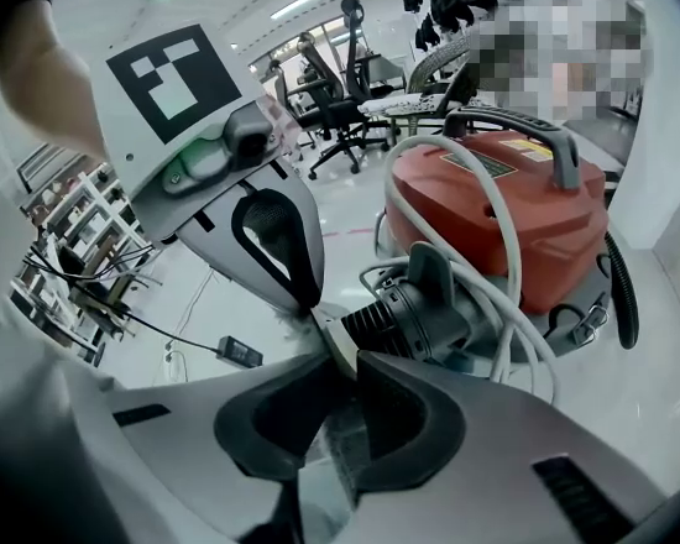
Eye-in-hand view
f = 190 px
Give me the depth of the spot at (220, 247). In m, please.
0.104 m
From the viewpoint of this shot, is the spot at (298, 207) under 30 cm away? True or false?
true
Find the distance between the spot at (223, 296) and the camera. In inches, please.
33.1 in
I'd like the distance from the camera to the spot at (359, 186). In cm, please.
97.4 cm
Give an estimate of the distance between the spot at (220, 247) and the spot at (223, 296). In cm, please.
90.2 cm
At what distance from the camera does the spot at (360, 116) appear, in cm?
89.4 cm
